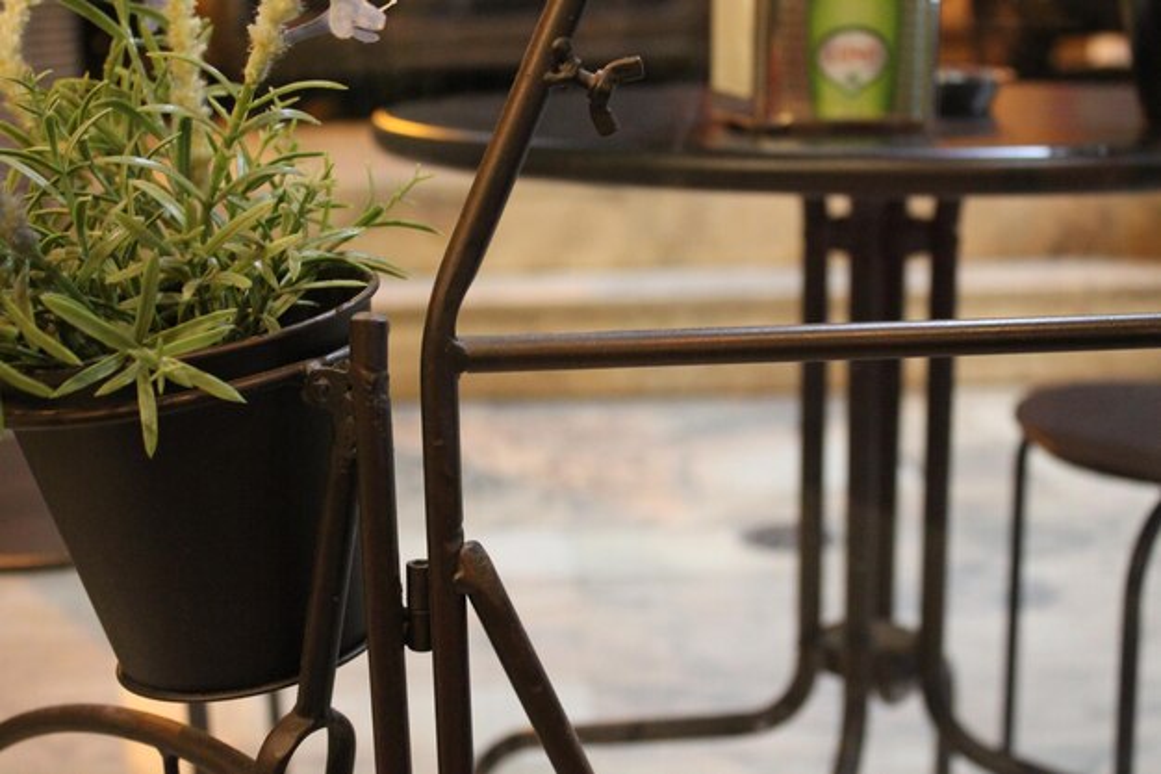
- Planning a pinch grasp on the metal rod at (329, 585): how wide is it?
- 1.4 centimetres or so.
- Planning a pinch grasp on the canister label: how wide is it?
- 5.1 centimetres or so.
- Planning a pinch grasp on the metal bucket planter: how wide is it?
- 14.5 centimetres or so.
